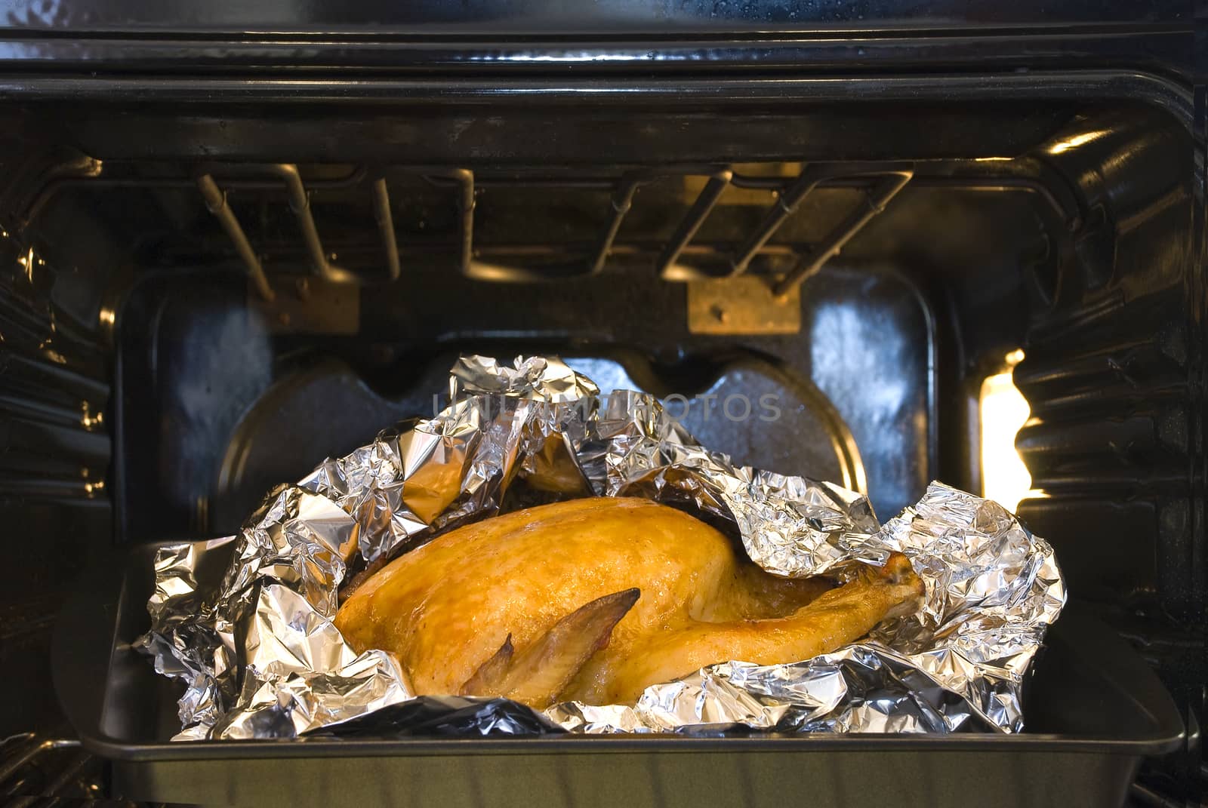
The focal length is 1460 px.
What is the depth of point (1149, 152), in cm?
61.0
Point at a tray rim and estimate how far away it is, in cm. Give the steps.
Position in the image: (569, 743)
Edge pixels: (62, 683), (1169, 751)
Apparent size = √((1169 − 62)² + (751 − 683)²) = 1109 px
Real size ≈ 39.4 cm
Depth = focal length × real size ÷ apparent size = 1460 × 39.4 ÷ 1109 = 51.9 cm
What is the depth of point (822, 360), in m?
0.804
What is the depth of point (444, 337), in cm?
79.3
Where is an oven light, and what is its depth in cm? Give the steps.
Position in the image: (1002, 437)
Edge pixels: (1006, 355), (1006, 508)
Apparent size = 508 − 355 = 153 px
Real size ≈ 7.9 cm
Depth = focal length × real size ÷ apparent size = 1460 × 7.9 ÷ 153 = 75.4 cm
